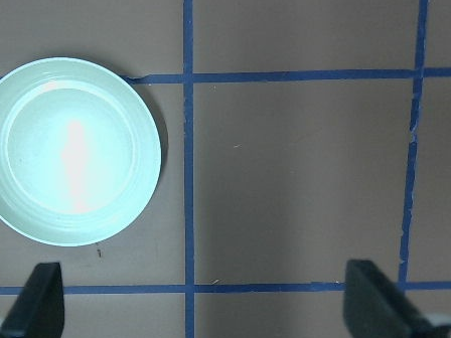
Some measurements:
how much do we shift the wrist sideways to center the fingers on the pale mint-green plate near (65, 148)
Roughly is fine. left by 0.13 m
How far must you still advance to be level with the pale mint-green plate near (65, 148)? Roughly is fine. 0.34 m
